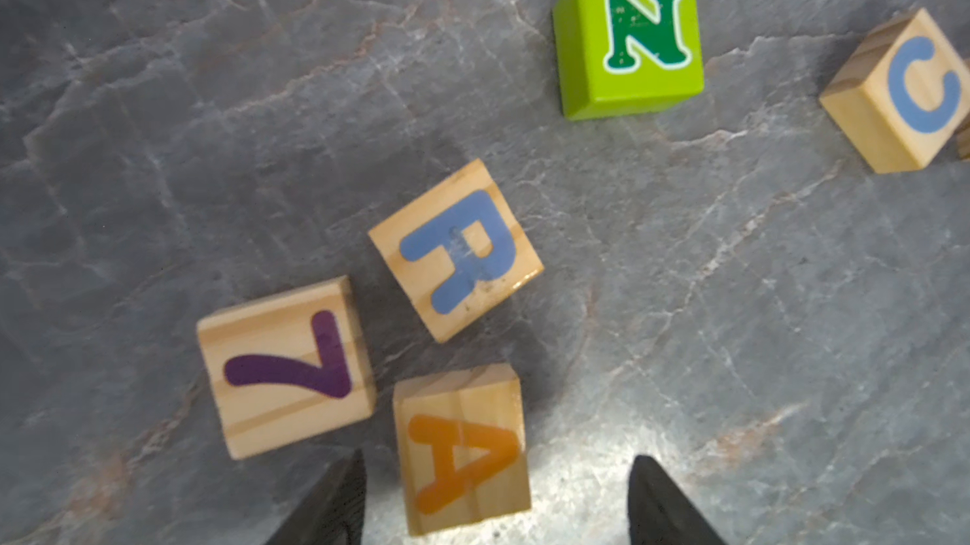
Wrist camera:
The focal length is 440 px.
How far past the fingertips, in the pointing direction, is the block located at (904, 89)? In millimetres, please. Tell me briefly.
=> Something like 60 mm.
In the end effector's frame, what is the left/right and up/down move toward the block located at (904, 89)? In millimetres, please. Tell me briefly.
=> Move the gripper 114 mm right and 68 mm up.
